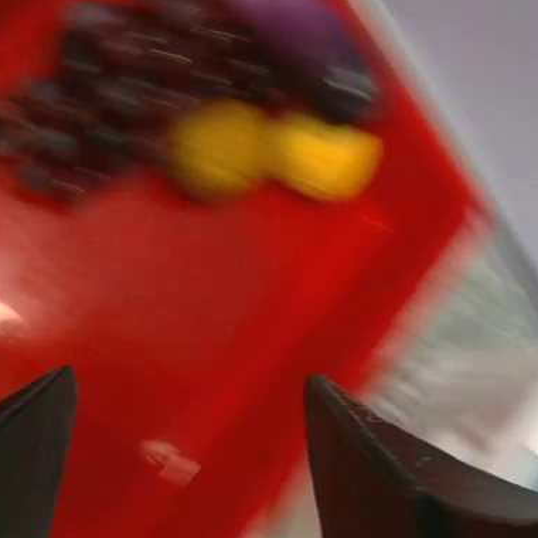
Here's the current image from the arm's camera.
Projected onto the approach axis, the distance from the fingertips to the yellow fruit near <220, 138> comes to 19.0 centimeters.
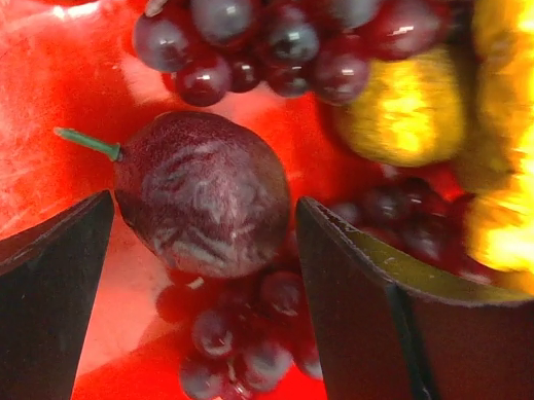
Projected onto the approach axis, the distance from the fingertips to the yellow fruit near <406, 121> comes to 2.7 centimeters.
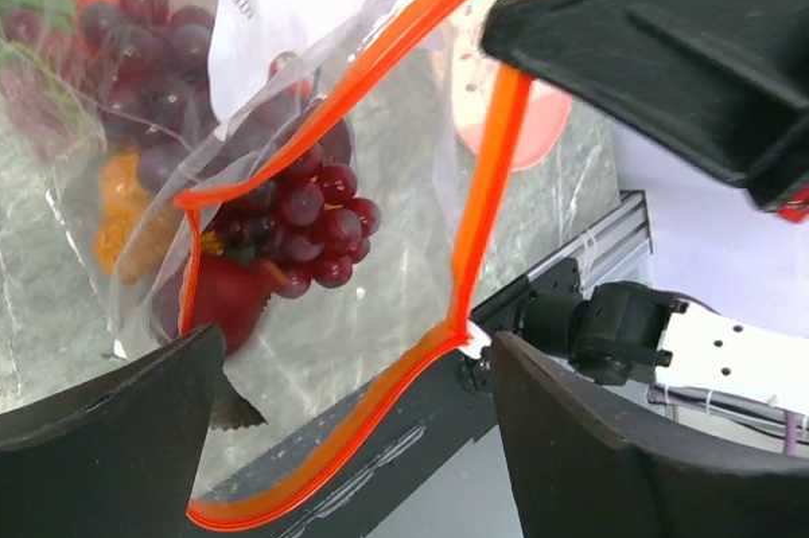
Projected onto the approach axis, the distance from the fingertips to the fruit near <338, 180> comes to 12.3 centimeters.
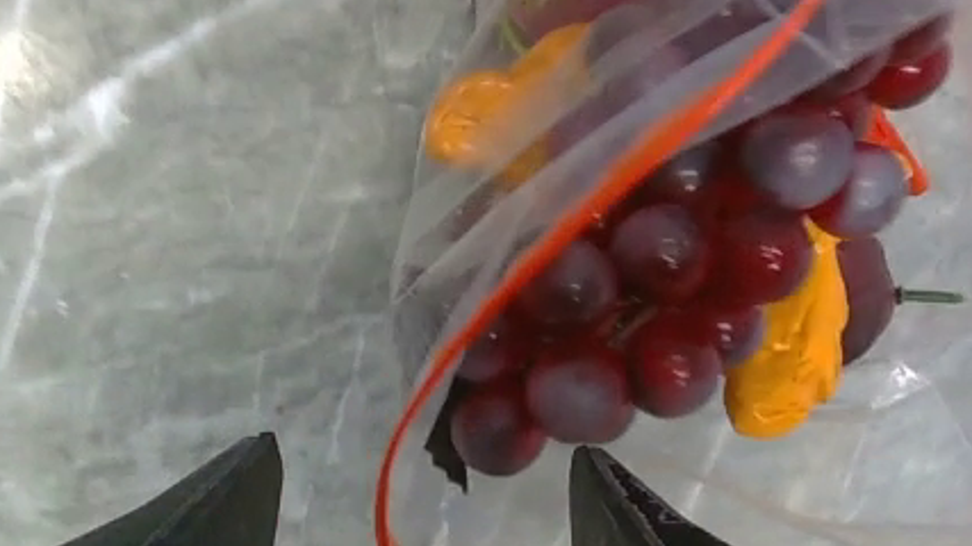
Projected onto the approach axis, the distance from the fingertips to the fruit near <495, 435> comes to 2.0 centimeters.
